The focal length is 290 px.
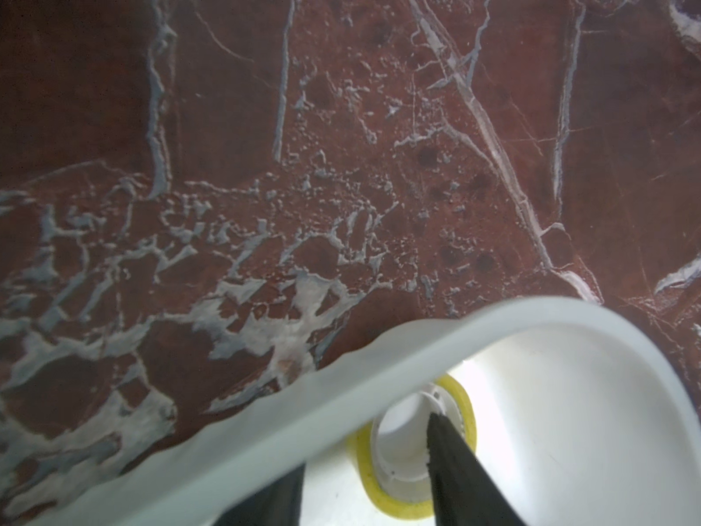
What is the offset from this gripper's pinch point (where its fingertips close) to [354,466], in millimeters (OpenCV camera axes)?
(-3, 21, 15)

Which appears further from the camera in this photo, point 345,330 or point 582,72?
point 582,72

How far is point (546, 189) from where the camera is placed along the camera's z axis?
0.480 feet

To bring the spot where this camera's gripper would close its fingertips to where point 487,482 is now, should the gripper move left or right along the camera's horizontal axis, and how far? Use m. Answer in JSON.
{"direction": "right", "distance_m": 0.026}

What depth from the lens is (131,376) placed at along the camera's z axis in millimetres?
99

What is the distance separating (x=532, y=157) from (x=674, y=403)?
0.377 feet

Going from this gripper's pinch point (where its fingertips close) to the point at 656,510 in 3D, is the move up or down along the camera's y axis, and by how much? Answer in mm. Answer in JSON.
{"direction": "down", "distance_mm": 18}

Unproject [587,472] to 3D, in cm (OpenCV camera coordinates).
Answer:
(8.5, 7.0, 10.1)

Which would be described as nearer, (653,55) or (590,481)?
(590,481)

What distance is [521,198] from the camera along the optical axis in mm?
142

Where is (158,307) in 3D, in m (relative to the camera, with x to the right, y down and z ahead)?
(-0.064, 0.014, 0.102)

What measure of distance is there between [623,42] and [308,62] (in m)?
0.195

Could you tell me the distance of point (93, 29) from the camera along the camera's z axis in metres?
0.104

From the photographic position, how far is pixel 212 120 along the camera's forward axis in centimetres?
11.1

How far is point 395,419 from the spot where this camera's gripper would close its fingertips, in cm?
2.5

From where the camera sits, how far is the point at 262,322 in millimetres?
110

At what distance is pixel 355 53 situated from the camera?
0.126m

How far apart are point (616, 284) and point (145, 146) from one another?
0.227 meters

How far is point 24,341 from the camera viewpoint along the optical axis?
9.4 cm

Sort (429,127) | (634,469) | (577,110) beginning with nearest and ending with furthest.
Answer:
1. (634,469)
2. (429,127)
3. (577,110)

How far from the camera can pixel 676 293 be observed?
0.542 ft

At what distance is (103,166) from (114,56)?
0.036m

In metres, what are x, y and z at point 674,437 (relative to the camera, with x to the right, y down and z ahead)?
(0.082, 0.041, 0.070)

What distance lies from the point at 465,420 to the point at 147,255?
12.2 centimetres

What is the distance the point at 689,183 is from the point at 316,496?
26.9cm

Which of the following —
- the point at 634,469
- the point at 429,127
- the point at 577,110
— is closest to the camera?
the point at 634,469

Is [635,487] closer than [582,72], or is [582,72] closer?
[635,487]
